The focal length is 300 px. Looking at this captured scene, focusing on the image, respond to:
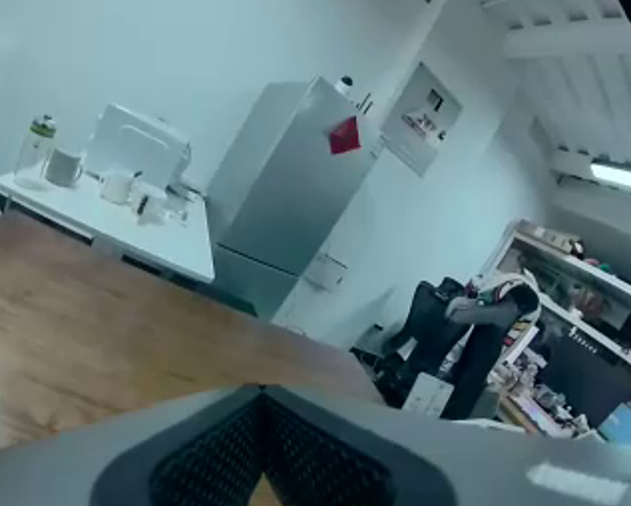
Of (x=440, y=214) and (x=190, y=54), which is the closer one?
(x=190, y=54)

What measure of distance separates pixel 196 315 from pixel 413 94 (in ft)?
6.308

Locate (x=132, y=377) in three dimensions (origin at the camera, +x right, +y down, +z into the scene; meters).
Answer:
(-0.256, 0.184, 0.363)

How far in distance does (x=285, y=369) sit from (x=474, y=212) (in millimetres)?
2542

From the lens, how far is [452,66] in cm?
187.8

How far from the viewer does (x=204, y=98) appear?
1.554 m

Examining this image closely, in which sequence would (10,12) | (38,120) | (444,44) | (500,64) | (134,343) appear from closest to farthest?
(134,343) < (38,120) < (10,12) < (444,44) < (500,64)

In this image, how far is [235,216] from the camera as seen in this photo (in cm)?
125.9

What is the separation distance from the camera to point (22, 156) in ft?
1.596

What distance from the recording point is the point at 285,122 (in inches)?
48.25

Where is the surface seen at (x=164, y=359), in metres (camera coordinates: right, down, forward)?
(-0.241, 0.178, 0.435)

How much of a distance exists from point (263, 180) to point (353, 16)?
4.622 ft

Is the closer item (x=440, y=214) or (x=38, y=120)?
(x=38, y=120)

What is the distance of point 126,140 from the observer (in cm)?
81.8

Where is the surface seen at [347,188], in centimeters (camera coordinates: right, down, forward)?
(16.3, -32.2, 150.0)

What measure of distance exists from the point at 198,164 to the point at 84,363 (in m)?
1.566

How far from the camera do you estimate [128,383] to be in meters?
0.349

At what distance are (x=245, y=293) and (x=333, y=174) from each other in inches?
28.90

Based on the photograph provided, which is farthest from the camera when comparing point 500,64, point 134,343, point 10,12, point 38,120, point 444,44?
point 500,64

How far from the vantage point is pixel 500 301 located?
47.25 inches

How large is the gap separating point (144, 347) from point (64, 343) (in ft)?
0.421

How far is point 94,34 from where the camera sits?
3.872 feet

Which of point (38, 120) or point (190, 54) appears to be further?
point (190, 54)
